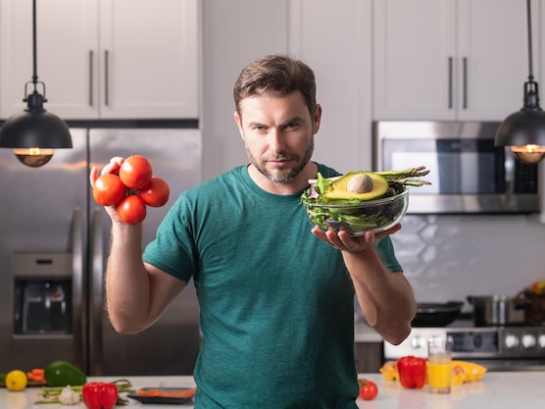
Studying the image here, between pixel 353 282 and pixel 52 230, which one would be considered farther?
pixel 52 230

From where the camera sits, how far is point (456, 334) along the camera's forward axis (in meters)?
4.43

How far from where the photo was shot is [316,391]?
202 cm

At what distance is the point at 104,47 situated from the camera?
441 cm

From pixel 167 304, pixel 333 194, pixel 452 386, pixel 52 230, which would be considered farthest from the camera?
pixel 52 230

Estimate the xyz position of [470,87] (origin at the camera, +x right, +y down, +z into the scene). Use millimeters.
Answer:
(998, -587, 4712)

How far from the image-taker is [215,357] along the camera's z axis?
6.74 ft

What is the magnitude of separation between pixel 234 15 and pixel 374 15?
2.50 ft

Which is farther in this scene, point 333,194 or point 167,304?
point 167,304

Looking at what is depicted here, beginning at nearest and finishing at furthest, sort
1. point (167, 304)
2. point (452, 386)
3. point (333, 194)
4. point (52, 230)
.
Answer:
1. point (333, 194)
2. point (167, 304)
3. point (452, 386)
4. point (52, 230)

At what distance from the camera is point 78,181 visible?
170 inches

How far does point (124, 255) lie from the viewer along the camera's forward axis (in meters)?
1.88

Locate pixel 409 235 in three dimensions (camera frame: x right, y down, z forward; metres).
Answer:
(0.74, 0.17, 5.06)

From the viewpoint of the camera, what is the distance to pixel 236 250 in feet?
6.83

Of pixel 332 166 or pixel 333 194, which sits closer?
pixel 333 194

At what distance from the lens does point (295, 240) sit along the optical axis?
6.80 ft

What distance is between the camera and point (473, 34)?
4712 millimetres

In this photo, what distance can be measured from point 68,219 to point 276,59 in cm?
247

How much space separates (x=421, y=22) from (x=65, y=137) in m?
2.24

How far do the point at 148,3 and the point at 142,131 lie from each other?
2.03 feet

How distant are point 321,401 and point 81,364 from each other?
2.48m

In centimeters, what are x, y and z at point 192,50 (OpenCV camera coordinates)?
(-38, -73, 442)

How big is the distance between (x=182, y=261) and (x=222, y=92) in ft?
9.60
